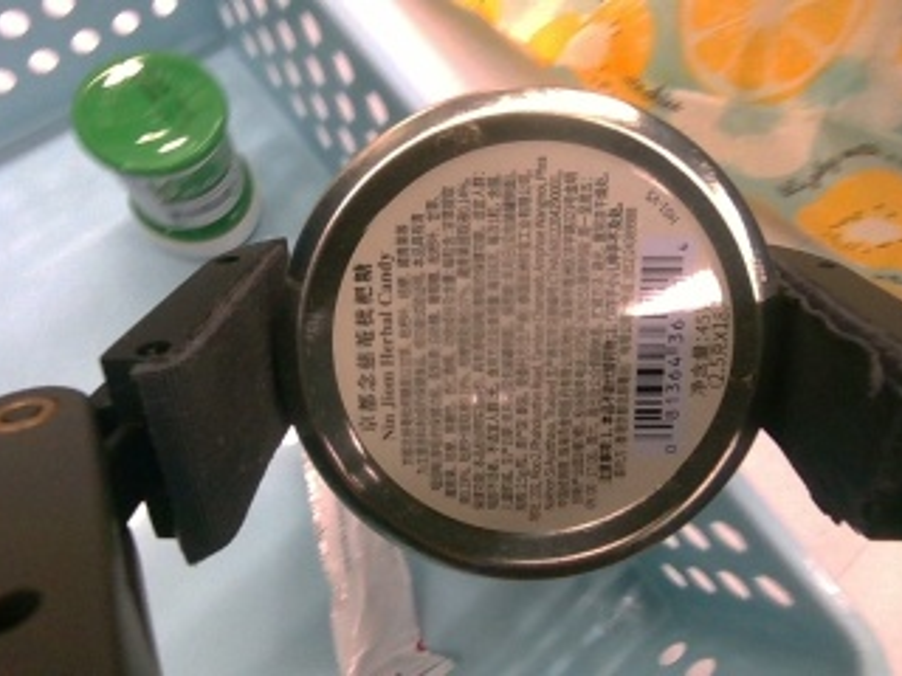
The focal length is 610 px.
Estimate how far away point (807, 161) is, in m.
0.19
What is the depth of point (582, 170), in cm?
7.4
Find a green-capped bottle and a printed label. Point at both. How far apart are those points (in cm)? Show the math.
Green-capped bottle: at (150, 105), depth: about 16.3 cm
Printed label: at (536, 330), depth: about 7.6 cm
Offset across the image: about 11.3 cm
Depth offset = 16.3 - 7.6 = 8.7 cm
Distance = sqrt(offset across the image^2 + depth offset^2) = sqrt(11.3^2 + 8.7^2) = 14.3 cm
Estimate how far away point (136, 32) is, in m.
0.21
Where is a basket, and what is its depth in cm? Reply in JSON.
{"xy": [21, 271], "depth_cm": 20.3}
